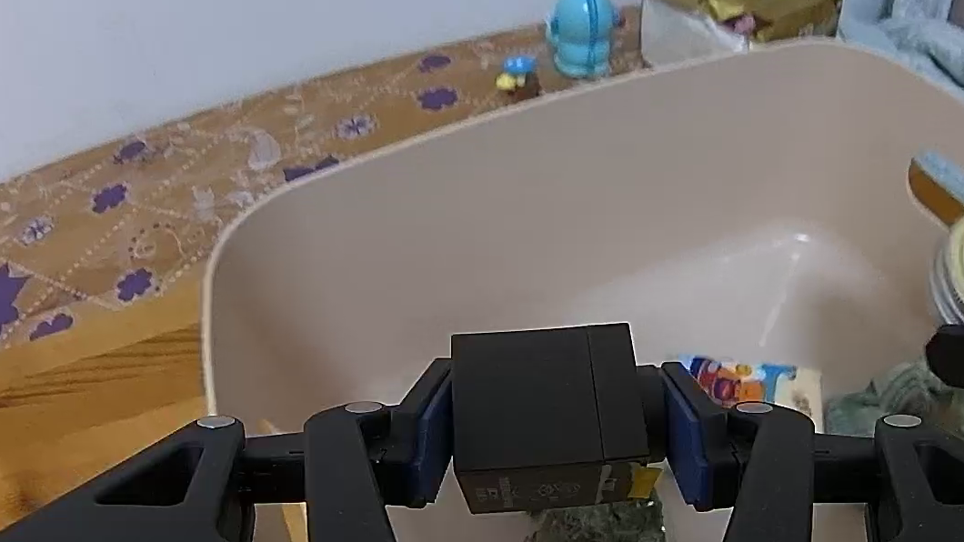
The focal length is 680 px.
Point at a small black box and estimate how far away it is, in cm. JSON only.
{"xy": [549, 429], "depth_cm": 12.5}
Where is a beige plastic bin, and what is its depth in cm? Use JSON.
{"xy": [731, 207], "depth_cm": 33.3}
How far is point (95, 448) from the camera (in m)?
0.26
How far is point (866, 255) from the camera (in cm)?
33.0
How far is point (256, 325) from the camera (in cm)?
20.6
